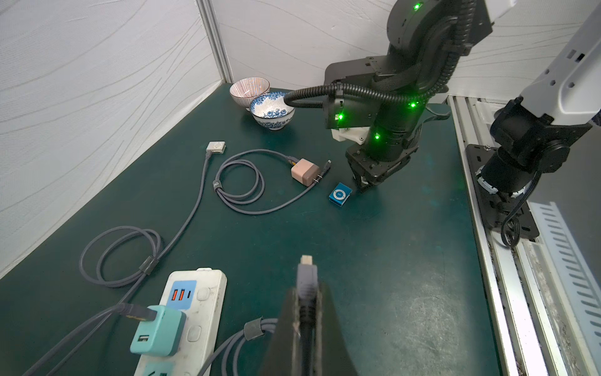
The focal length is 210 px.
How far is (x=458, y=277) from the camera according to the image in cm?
30.0

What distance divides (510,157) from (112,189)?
750 mm

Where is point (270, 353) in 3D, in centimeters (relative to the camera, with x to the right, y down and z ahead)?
(-0.8, 4.7, 6.2)

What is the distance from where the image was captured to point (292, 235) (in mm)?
360

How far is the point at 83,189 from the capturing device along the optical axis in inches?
17.70

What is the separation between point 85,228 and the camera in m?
0.402

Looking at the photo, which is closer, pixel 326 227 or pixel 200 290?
pixel 200 290

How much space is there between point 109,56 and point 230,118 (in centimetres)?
27.5

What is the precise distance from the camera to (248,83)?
62.7 cm

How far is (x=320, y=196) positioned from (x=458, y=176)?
274 millimetres

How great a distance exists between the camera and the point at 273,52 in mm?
677

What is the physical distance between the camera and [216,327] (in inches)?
10.75

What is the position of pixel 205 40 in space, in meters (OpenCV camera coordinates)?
(-0.296, -0.426, 0.681)

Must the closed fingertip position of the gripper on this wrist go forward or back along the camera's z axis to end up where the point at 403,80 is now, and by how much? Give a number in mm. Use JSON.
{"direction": "forward", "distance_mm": 125}

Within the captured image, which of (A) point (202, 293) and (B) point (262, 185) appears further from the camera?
(B) point (262, 185)

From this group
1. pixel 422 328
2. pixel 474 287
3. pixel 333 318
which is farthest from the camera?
pixel 474 287

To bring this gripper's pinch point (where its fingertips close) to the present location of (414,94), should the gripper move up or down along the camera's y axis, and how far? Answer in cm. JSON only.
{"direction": "up", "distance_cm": 13.8}

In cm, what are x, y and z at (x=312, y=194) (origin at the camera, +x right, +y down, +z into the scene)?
(2.9, 2.3, 41.3)

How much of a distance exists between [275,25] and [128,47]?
1.245 feet

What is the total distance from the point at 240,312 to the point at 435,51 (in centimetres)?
36.5

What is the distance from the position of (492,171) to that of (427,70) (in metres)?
0.267

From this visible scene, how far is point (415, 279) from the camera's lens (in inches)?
11.93

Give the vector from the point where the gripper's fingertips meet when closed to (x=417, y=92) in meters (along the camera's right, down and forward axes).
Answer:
(0.127, -0.139, 0.129)

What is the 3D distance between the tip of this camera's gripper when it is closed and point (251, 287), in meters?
0.247

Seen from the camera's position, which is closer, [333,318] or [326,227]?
[333,318]

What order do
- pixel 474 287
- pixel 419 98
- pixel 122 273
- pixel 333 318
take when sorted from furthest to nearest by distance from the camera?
1. pixel 122 273
2. pixel 474 287
3. pixel 419 98
4. pixel 333 318

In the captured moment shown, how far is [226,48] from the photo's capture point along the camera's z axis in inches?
28.41
